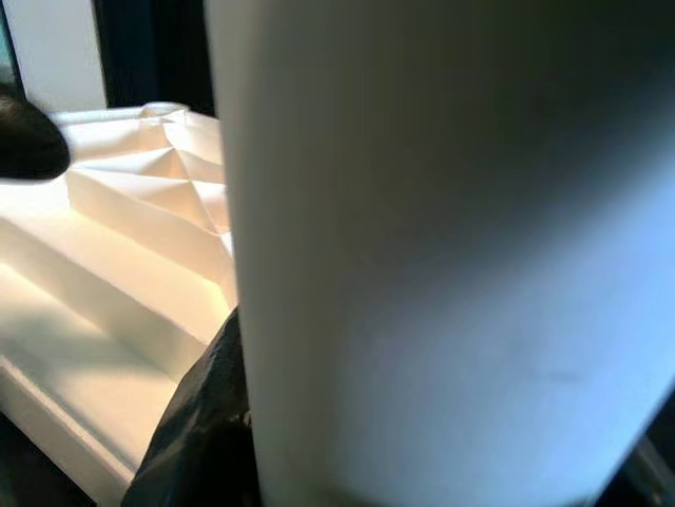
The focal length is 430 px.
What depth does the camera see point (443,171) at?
4.9 centimetres.
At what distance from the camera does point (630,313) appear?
5.4 centimetres.
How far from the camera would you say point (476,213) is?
5.0 centimetres.
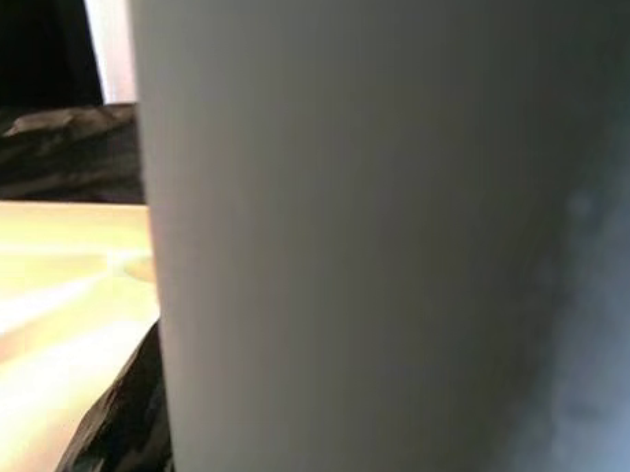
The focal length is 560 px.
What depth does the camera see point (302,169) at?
4.9 centimetres.
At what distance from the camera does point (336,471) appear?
5.8 centimetres.
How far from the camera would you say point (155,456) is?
6.2 centimetres.
